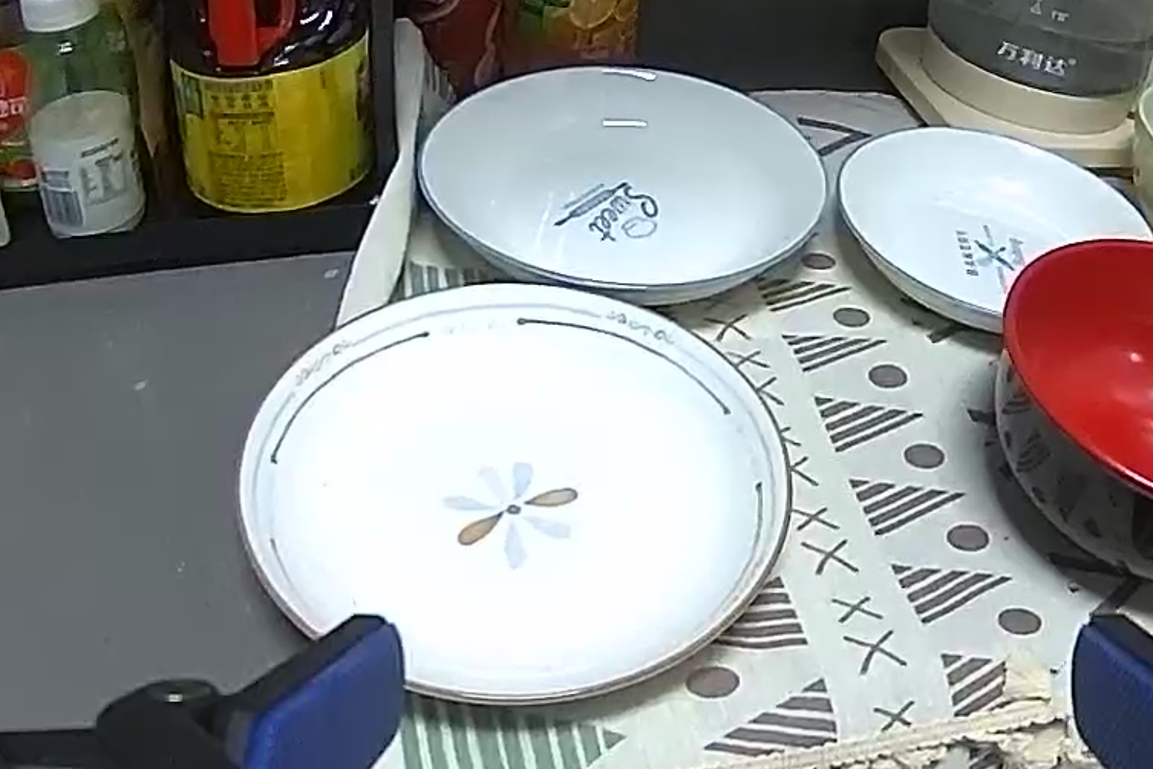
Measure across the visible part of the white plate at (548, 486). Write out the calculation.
True size ≈ 20.2 cm
Opposite edges: (239, 494), (787, 494)
Apparent size = 787 - 239 = 548 px
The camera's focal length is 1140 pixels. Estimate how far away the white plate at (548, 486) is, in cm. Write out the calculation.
Distance = focal length × true size / apparent size = 1140 × 20.2 / 548 = 42.0 cm
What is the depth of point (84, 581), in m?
0.38
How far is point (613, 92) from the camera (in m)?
0.63
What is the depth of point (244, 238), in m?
0.52
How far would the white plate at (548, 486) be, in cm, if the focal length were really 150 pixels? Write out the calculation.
Distance = focal length × true size / apparent size = 150 × 20.2 / 548 = 5.5 cm
